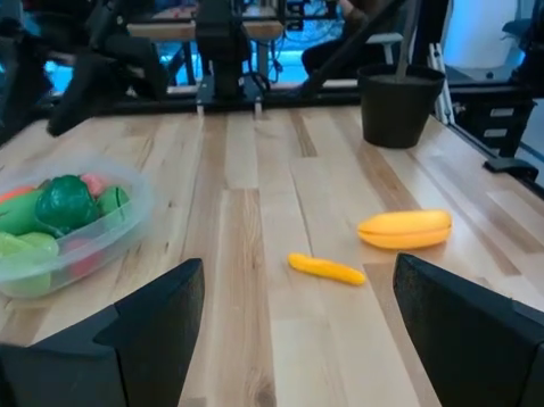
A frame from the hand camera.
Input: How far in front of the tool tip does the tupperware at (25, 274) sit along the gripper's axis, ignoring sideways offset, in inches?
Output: About 5.7 in
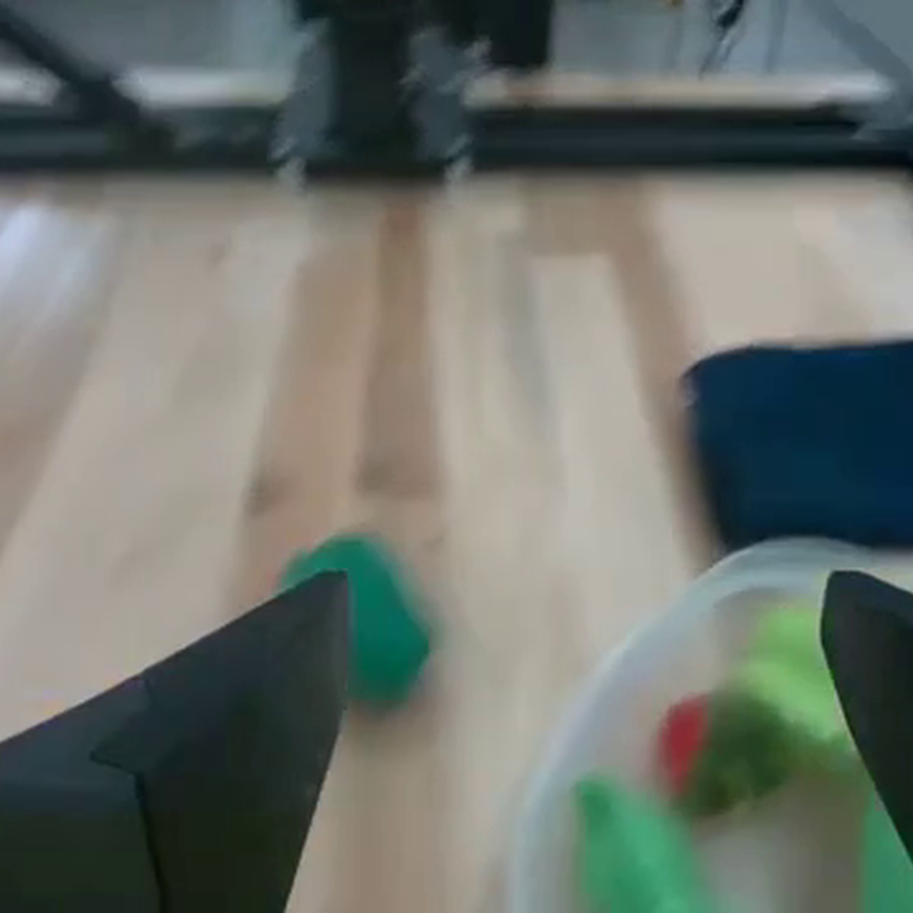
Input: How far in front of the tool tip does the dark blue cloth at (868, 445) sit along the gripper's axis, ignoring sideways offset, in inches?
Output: About 9.3 in
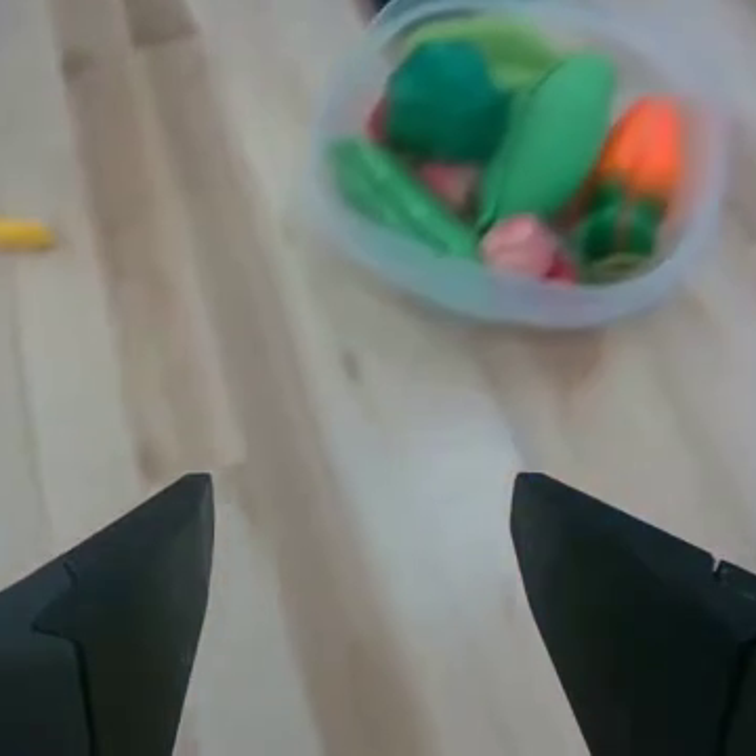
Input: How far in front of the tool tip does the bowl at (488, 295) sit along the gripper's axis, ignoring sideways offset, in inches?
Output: About 7.0 in
